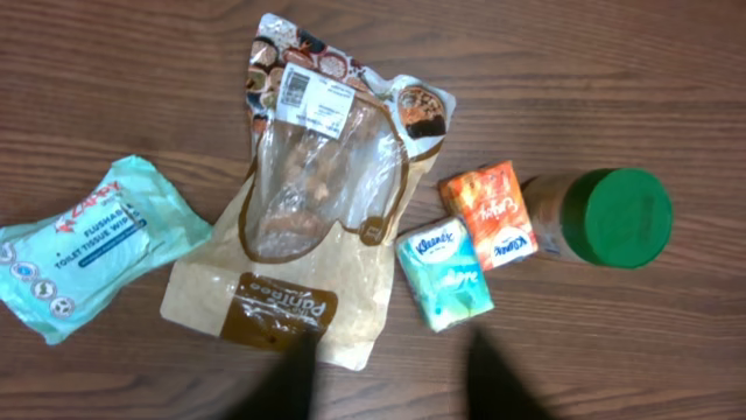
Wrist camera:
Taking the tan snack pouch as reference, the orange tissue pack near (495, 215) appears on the right side in the photo.
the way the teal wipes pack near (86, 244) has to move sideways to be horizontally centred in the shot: right.
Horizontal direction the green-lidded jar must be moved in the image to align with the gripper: left.
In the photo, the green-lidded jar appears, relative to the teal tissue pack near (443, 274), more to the right.
